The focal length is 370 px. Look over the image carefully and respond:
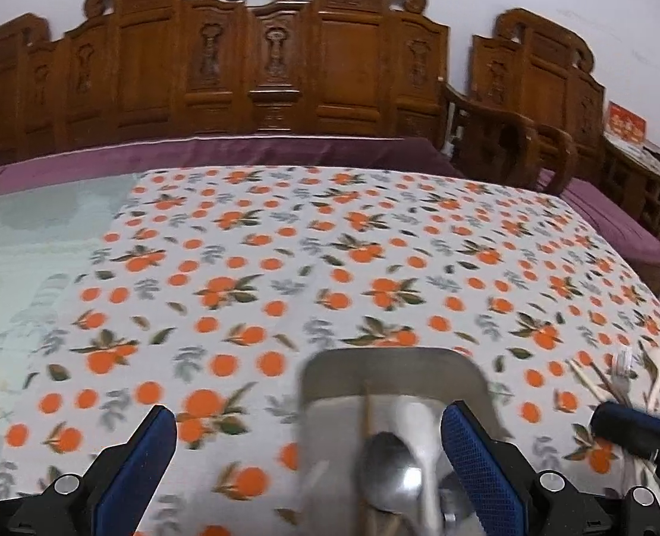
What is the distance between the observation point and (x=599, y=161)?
1.254 m

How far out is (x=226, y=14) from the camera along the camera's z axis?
3.258 feet

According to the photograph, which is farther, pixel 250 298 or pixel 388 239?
pixel 388 239

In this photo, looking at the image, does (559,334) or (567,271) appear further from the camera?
(567,271)

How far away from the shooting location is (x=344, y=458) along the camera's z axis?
21.5 cm

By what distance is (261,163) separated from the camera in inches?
36.27

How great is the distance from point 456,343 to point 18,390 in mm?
396

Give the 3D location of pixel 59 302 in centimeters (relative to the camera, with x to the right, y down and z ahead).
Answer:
(-28.3, 2.8, 30.7)

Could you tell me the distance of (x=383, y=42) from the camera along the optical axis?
3.563 ft

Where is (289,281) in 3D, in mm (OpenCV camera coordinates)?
(-40, 14, 361)

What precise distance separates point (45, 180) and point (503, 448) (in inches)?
48.86

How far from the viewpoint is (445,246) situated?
448 millimetres

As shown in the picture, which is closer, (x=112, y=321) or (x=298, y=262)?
(x=112, y=321)

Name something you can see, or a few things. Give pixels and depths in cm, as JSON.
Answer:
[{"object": "orange-print tablecloth", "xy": [311, 261], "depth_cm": 39.1}, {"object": "metal spoon", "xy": [385, 472], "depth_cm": 18.3}, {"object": "metal tray", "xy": [388, 374], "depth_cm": 24.5}, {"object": "white spoon", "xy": [415, 428], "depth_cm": 22.2}]

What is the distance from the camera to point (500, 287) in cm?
39.0

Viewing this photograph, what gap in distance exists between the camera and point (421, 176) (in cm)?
64.0

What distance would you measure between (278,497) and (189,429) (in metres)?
0.079

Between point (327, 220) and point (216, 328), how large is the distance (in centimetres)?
22.3
